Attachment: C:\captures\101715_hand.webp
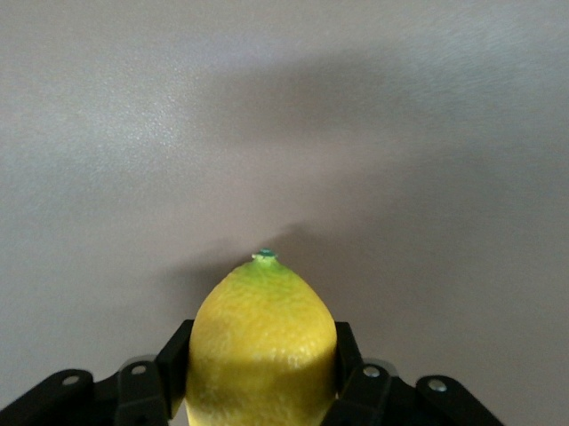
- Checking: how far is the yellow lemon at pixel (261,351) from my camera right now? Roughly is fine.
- The camera is separated from the yellow lemon at pixel (261,351) by 111 mm.
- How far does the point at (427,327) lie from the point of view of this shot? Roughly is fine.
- As far as I can tell, the point at (427,327) is 185 mm from the camera.
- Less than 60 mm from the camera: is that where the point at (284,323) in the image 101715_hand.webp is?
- No
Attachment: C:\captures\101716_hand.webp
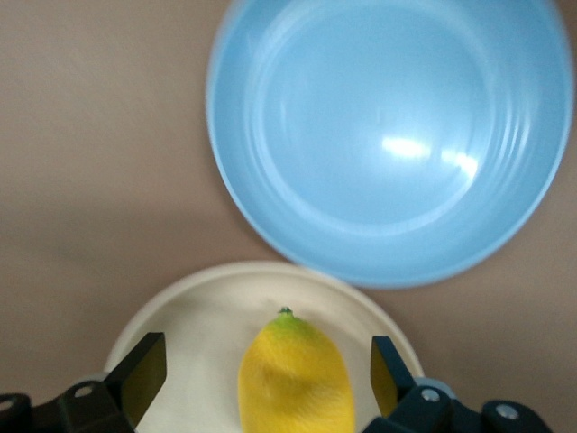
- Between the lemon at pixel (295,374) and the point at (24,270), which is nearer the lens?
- Of the point at (24,270) and the lemon at pixel (295,374), nearest the camera position is the lemon at pixel (295,374).
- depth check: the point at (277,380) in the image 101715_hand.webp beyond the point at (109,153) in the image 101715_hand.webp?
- No
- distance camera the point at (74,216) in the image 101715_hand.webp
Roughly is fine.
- The distance between the lens and the point at (74,216) in the image 101715_hand.webp is 159 mm.
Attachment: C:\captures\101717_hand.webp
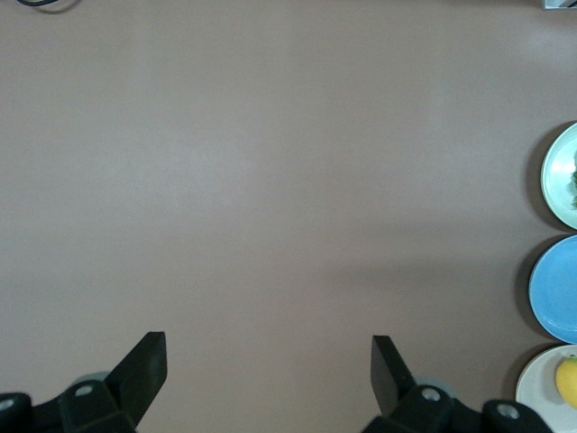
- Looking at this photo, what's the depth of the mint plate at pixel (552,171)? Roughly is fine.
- Along the camera's viewing axis, the mint plate at pixel (552,171) is 600 mm out.
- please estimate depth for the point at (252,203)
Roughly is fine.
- From the lens, the point at (252,203) is about 623 mm away.
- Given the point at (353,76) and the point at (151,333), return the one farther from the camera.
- From the camera's viewpoint, the farther of the point at (353,76) and the point at (151,333) is the point at (353,76).
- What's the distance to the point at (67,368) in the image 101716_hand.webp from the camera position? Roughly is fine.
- From where the picture was taken, the point at (67,368) in the image 101716_hand.webp is about 230 mm away.
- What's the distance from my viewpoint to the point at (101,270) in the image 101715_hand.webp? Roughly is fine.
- The depth of the point at (101,270) in the image 101715_hand.webp is 167 mm.
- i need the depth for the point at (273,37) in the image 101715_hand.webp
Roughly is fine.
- The camera depth at the point at (273,37) in the image 101715_hand.webp is 143 mm.
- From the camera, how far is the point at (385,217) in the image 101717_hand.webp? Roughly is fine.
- The point at (385,217) in the image 101717_hand.webp has a depth from the camera of 621 mm.
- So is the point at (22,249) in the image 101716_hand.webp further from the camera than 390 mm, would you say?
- No
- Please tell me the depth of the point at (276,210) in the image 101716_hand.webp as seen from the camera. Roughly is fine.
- Seen from the camera, the point at (276,210) in the image 101716_hand.webp lies at a depth of 202 mm.
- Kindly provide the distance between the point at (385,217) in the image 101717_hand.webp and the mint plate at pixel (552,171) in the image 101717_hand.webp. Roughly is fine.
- The segment joining the point at (385,217) in the image 101717_hand.webp and the mint plate at pixel (552,171) in the image 101717_hand.webp has a length of 297 mm.
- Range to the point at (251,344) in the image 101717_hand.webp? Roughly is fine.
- The z-distance from the camera to the point at (251,344) in the image 101717_hand.webp is 641 mm.
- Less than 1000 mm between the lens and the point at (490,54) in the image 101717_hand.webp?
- Yes
